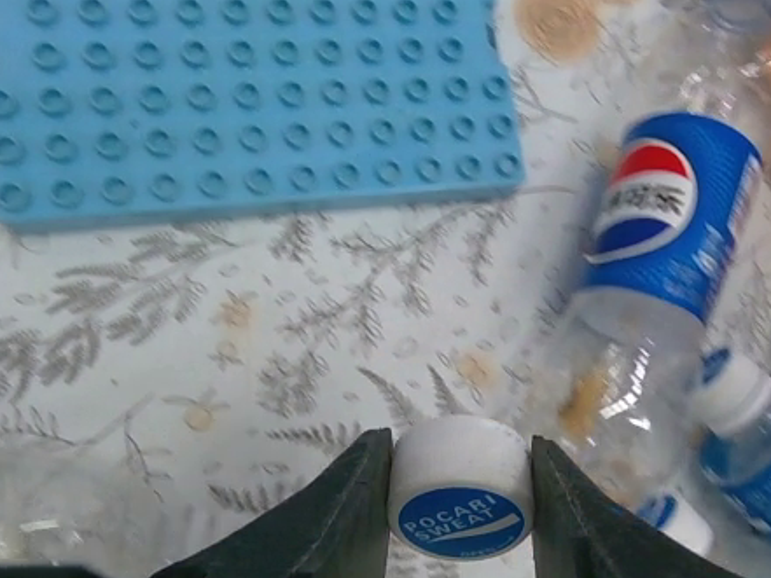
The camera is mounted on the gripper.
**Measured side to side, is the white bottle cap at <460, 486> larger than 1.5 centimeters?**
Yes.

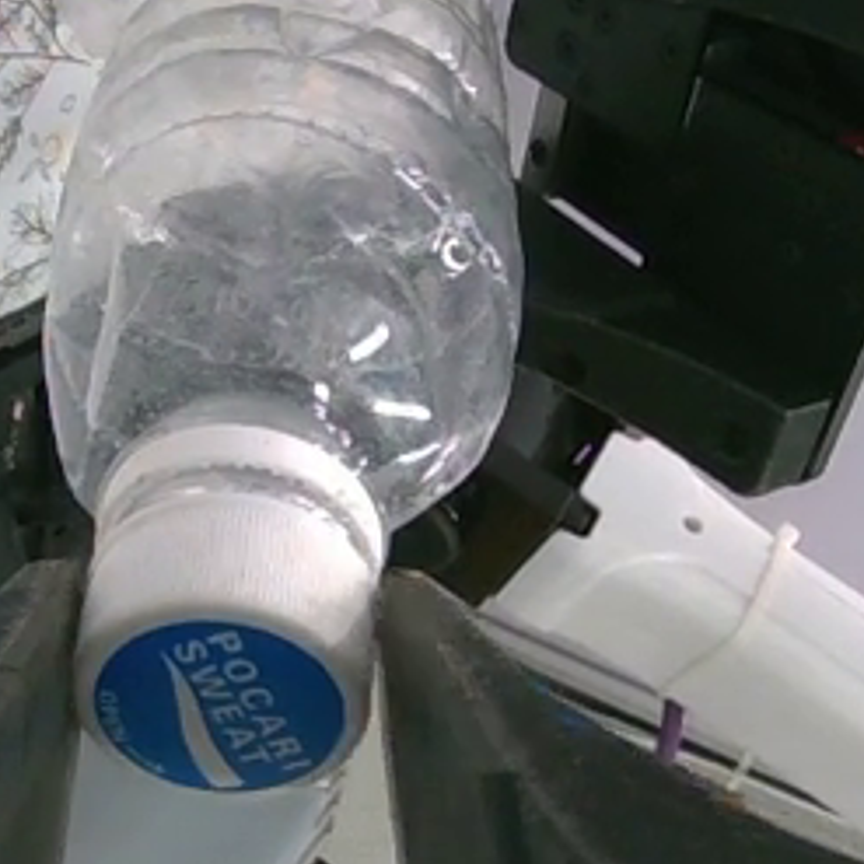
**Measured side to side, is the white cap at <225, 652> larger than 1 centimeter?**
Yes.

